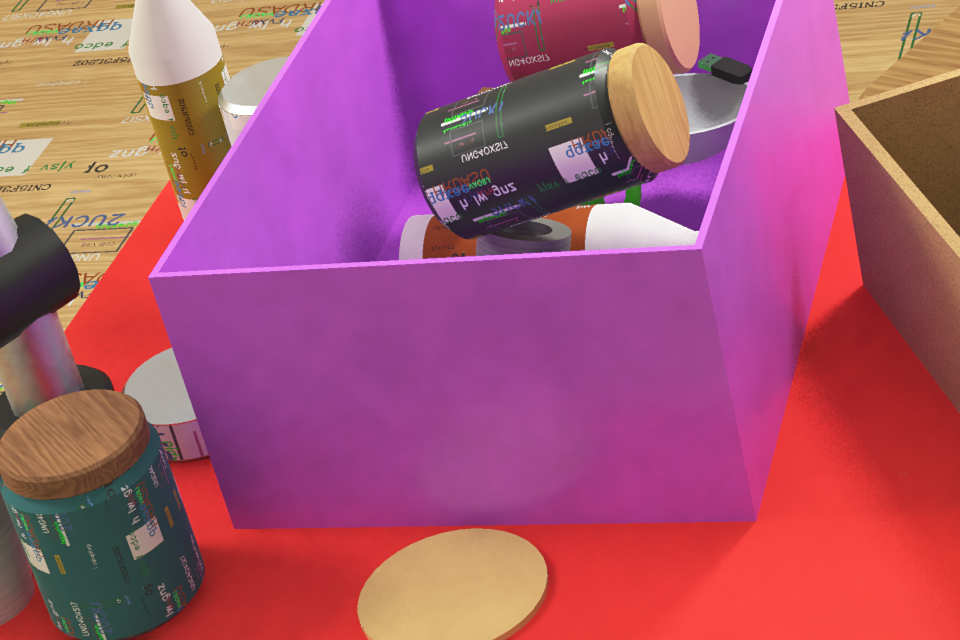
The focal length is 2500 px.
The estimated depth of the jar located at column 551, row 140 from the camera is 134 centimeters.
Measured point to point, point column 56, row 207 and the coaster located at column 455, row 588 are 232 centimeters apart.
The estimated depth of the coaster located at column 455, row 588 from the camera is 131 centimeters.
